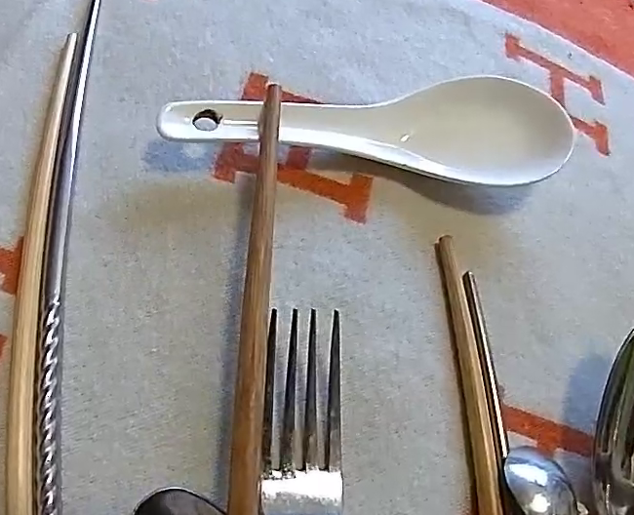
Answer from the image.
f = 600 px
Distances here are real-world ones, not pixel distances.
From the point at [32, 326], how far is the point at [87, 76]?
3.4 inches
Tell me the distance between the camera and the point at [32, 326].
5.6 inches
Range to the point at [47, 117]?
6.8 inches
